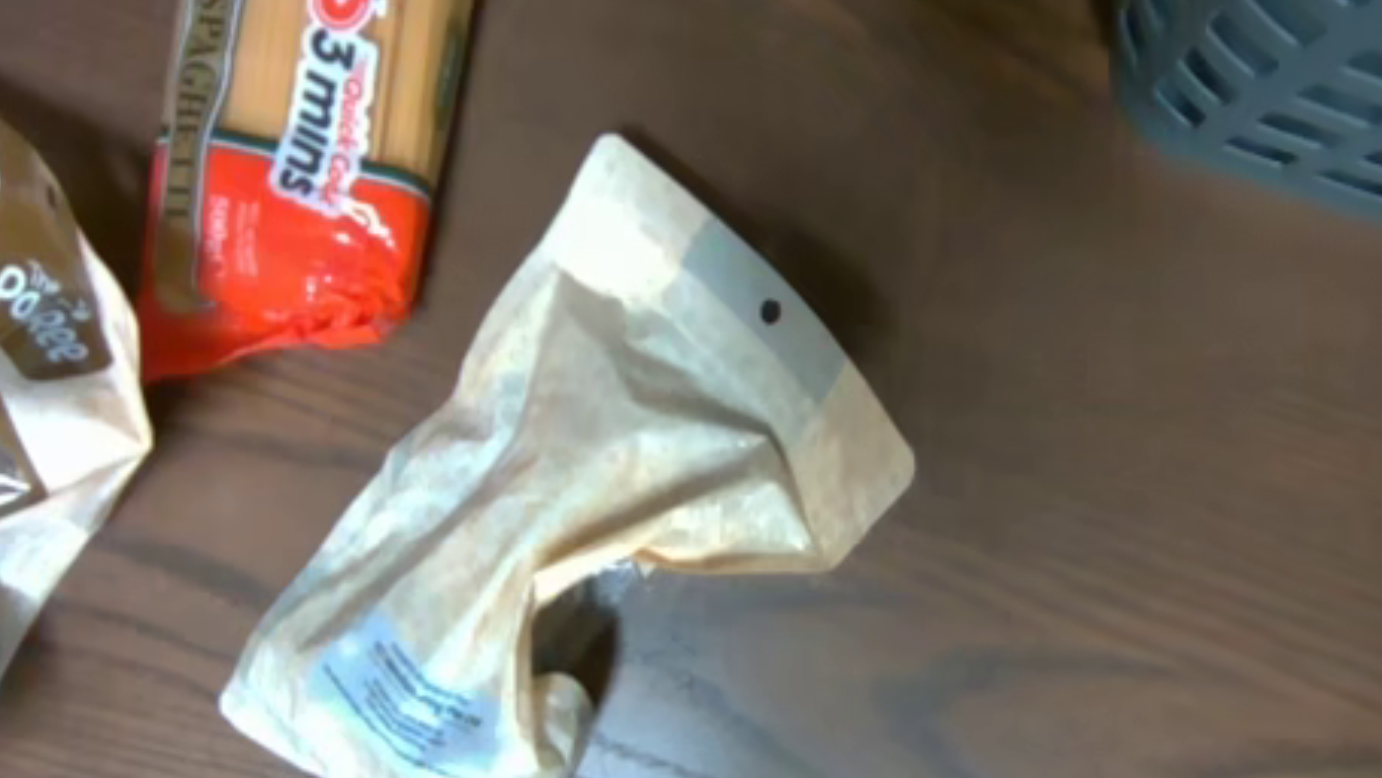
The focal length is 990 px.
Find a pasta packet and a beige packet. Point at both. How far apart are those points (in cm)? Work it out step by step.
Pasta packet: pixel (320, 47), depth ≈ 29.0 cm
Beige packet: pixel (657, 436), depth ≈ 29.1 cm
Difference in the image plane ≈ 15.3 cm
Depth difference = 29.1 − 29.0 = 0.1 cm
Distance = √(difference in the image plane² + depth difference²) = √(15.3² + 0.1²) = 15.3 cm
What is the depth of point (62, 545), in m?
0.31
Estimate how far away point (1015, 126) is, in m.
0.34
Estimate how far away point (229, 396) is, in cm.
32.2
